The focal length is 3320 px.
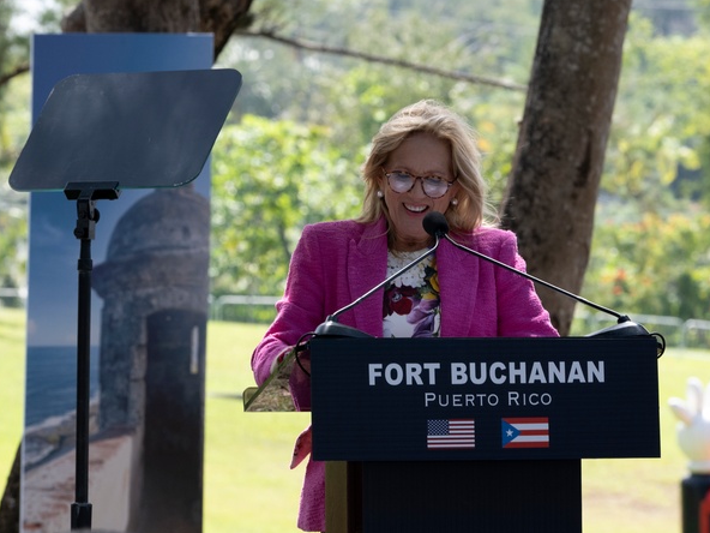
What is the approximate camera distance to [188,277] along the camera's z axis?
1204cm

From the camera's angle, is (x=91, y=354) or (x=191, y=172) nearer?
(x=191, y=172)

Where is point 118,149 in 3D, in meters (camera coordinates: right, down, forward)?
(-0.54, -0.26, 7.50)

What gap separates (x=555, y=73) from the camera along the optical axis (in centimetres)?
1264

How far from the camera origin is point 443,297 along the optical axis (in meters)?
7.22

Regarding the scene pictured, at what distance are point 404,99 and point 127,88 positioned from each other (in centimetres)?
5507

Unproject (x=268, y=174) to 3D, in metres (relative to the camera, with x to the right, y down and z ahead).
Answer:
(-1.90, -2.01, 72.55)

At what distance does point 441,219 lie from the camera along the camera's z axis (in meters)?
6.57

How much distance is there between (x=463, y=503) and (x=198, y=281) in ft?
19.7

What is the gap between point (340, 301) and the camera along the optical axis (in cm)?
740

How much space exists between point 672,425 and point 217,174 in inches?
449

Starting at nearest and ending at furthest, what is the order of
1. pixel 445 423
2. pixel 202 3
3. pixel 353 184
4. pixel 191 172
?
pixel 445 423 → pixel 191 172 → pixel 202 3 → pixel 353 184

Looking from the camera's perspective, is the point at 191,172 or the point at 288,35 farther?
the point at 288,35

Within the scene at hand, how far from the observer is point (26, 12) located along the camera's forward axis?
30.2 metres

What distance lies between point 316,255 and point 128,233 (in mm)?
4575

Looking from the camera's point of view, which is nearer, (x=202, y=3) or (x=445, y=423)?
(x=445, y=423)

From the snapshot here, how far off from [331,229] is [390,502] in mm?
1534

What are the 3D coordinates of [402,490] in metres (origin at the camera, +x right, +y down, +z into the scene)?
(0.09, 0.41, 6.07)

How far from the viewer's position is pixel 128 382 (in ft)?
39.4

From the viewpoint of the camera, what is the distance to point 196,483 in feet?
39.6

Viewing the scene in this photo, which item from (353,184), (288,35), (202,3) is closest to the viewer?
(202,3)

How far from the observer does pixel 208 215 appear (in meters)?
12.2

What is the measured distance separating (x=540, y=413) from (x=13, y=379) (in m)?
66.0
